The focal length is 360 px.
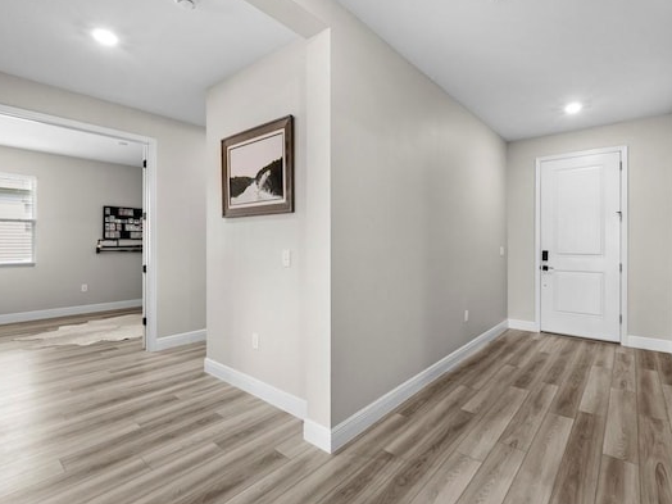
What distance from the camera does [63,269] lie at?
20.5 feet

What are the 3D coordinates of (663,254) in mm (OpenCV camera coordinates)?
(3618, 28, 3730)

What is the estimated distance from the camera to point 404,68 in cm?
272

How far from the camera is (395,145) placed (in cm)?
260

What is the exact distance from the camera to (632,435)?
83.2 inches

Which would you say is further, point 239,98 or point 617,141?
point 617,141

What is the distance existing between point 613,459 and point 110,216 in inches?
301

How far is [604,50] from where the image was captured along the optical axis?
8.32 ft

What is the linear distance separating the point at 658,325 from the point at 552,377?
183cm

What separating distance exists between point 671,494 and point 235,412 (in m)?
2.52

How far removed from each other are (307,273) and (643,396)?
9.13 feet

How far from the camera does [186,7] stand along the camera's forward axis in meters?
2.24

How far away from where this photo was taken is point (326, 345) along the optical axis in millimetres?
2092

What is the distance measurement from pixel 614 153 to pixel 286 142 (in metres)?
3.94

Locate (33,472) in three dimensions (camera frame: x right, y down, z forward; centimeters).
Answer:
(-157, 115, 196)

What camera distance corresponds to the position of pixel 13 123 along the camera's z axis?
4.70m

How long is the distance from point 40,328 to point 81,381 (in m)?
2.83

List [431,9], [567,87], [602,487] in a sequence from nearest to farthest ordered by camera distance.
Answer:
[602,487] → [431,9] → [567,87]

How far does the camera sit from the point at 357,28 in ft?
7.40

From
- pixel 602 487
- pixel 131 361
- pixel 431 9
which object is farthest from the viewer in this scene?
pixel 131 361

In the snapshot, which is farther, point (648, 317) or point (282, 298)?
point (648, 317)

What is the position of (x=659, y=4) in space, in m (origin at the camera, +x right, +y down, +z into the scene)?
(1.94, -1.48, 2.03)

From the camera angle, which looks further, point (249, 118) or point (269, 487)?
point (249, 118)
